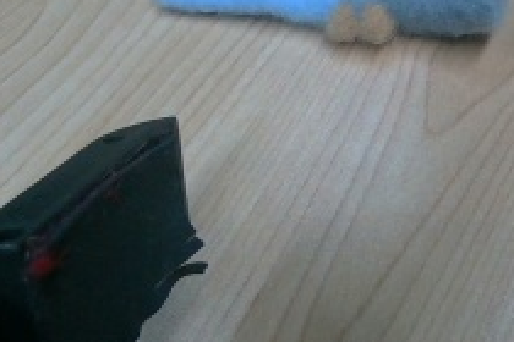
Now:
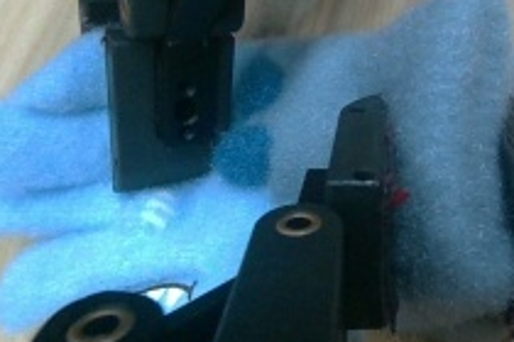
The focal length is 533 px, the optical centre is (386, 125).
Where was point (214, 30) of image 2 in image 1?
moved
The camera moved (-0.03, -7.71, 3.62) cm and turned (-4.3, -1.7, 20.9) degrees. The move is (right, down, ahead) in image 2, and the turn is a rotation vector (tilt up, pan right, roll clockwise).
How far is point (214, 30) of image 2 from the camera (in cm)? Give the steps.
Same point in image 1: it moved, so can't triangulate
Depth ~ 8.4 cm
